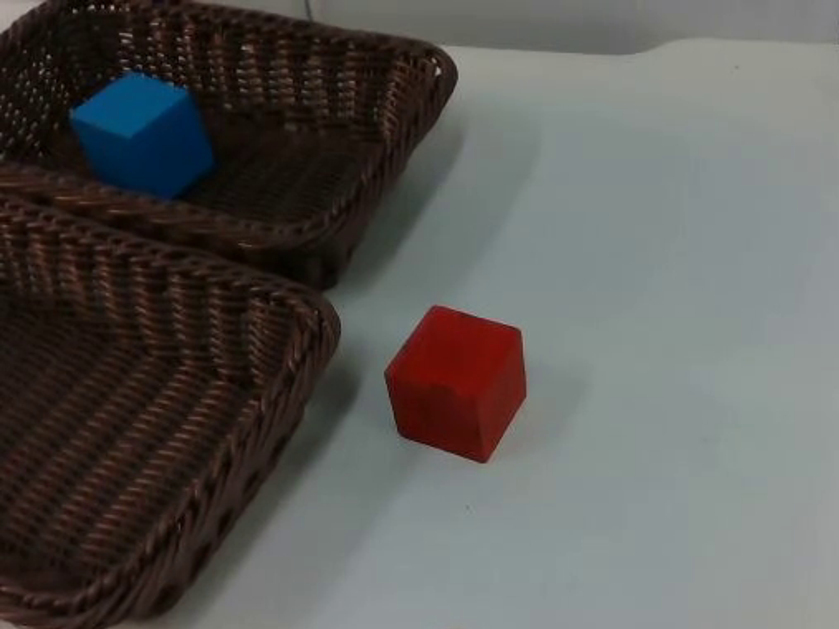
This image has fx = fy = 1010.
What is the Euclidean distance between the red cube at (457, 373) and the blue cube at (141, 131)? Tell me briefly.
About 25.0 cm apart.
